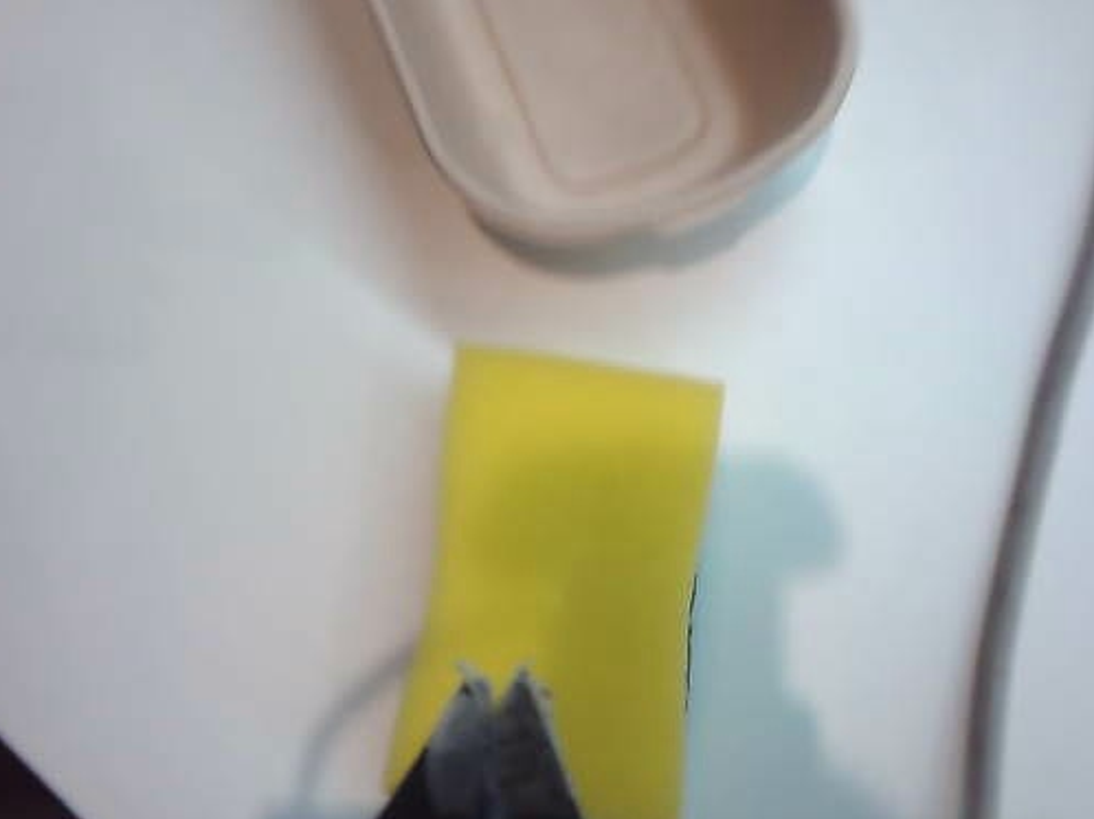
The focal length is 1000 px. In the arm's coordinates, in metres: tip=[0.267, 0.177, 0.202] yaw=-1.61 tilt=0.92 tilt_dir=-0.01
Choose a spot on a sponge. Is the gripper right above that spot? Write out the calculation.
Sponge: pixel (578, 466)
Going straight down, the gripper lands at: (575, 695)
Error right in the image ≈ 0.000 m
Error up in the image ≈ 0.052 m
Image right, in the arm's axes = (cos(yaw), sin(yaw)) = (cos(-1.61), sin(-1.61)) = (-0.039, -0.999)
Image up, in the arm's axes = (-sin(yaw), cos(yaw)) = (0.999, -0.039)
Move = error right × image right + error up × image up = 0.000 × (-0.039, -0.999) + 0.052 × (0.999, -0.039) = (0.052, -0.002) m
New position = tip + move = (0.267, 0.177) + (0.052, -0.002) = (0.319, 0.175) m
Length of the move = √(0.052² + (-0.002)²) = 0.052 m
Lined up (within 0.02 m)? 0.052 ≥ 0.02, so no
